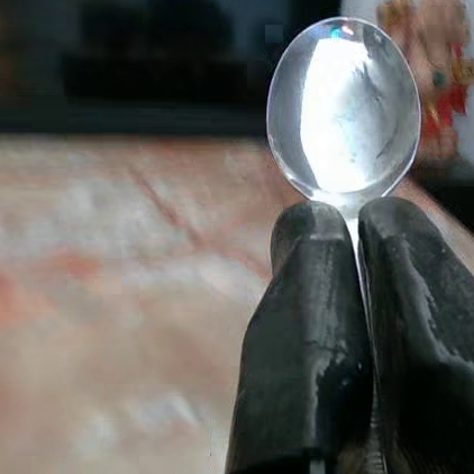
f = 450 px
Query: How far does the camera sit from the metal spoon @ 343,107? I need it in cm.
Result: 11.8 cm.
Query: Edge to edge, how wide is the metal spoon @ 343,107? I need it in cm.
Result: 4.3 cm.
